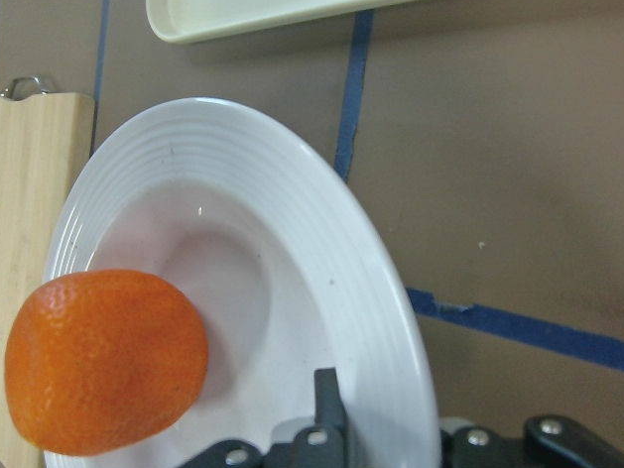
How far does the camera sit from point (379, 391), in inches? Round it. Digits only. 5
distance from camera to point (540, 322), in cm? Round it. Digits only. 16
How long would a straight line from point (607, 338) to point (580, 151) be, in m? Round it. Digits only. 0.06
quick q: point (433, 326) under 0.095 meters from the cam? No
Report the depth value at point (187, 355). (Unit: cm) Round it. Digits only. 19
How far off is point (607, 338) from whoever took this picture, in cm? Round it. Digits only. 15
